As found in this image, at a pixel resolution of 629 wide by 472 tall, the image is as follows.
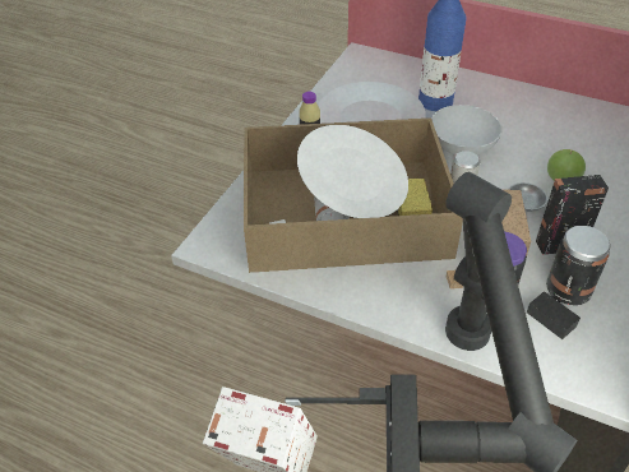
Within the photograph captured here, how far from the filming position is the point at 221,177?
2902mm

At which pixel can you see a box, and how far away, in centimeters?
[553, 315], 114.9 centimeters

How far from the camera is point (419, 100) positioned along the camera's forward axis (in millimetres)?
1616

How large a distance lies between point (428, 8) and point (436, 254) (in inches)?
29.81

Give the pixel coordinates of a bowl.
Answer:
(531, 195)

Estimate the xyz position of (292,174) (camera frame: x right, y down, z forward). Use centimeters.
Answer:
(-4.8, -13.7, 146.1)

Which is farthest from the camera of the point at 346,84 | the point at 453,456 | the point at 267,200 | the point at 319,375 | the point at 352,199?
the point at 319,375

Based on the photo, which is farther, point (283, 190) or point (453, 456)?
point (283, 190)

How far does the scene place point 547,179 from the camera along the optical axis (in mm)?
1442

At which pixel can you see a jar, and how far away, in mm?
(578, 264), 1121 mm

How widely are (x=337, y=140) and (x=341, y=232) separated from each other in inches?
8.57

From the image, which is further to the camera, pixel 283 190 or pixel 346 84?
pixel 346 84

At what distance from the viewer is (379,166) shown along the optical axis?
4.344ft

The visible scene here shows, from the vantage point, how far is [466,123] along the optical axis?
1.558 meters

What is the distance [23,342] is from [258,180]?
52.19 inches

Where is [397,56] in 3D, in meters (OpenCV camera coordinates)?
(0.229, -0.496, 1.806)

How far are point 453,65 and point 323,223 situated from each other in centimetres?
60.3

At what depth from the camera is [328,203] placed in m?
1.217

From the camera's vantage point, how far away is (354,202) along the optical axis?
1.251 m

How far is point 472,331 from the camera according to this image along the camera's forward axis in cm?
111.9

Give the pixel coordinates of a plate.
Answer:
[352,171]
